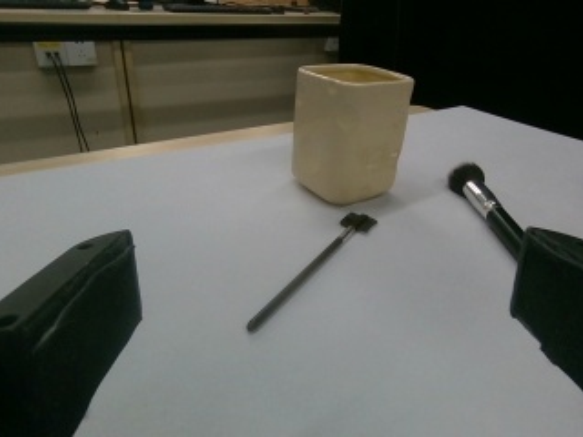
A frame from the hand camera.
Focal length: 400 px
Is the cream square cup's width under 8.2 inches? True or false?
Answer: True.
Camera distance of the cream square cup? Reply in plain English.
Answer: Close to 12.0 inches.
